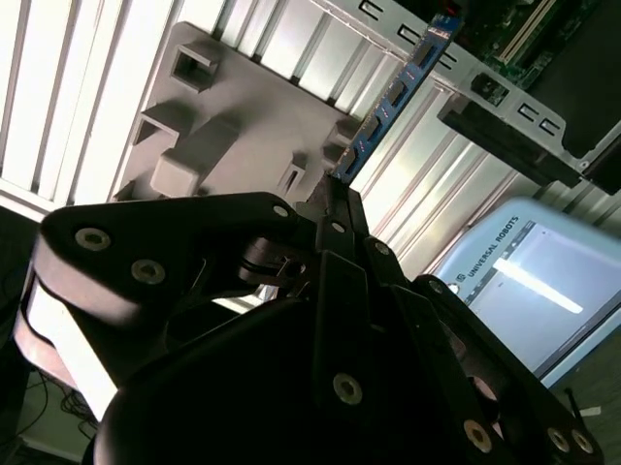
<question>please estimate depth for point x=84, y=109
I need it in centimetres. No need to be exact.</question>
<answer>38 centimetres.</answer>
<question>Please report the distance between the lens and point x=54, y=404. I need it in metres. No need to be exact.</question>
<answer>1.73 metres.</answer>
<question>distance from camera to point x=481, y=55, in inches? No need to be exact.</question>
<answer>13 inches.</answer>
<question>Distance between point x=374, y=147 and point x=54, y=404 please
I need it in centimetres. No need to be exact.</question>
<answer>214 centimetres.</answer>
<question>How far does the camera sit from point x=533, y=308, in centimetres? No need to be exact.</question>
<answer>45 centimetres.</answer>
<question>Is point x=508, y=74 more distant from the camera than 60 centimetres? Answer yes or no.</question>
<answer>No.</answer>
